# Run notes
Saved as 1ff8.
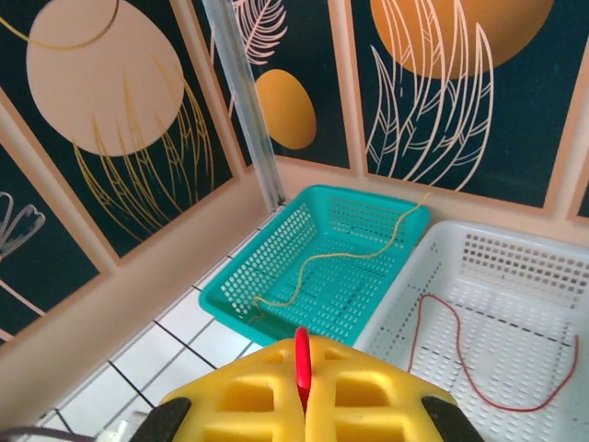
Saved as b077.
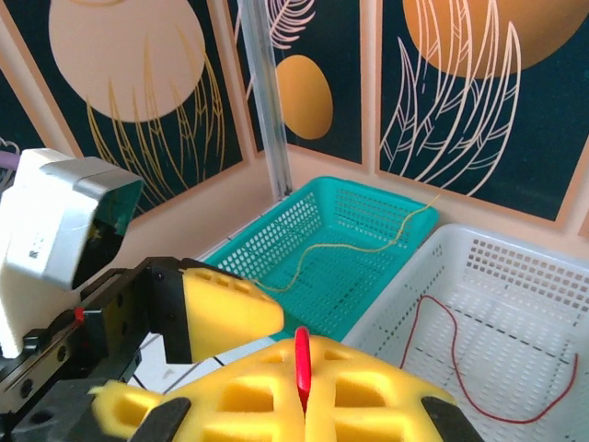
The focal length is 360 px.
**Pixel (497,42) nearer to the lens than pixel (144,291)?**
Nope.

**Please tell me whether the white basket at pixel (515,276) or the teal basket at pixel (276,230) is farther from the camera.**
The teal basket.

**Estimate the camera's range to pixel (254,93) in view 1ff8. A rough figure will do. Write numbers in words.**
Eighty centimetres.

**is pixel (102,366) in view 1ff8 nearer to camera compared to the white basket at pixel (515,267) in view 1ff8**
Nope.

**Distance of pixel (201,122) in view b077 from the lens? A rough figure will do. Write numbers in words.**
Seventy-four centimetres.

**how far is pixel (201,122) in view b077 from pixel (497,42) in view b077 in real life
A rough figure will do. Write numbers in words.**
Fifty-three centimetres.

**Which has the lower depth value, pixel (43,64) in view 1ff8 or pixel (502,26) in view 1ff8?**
Pixel (502,26) in view 1ff8.

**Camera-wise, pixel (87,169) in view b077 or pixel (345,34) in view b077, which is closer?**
Pixel (87,169) in view b077.

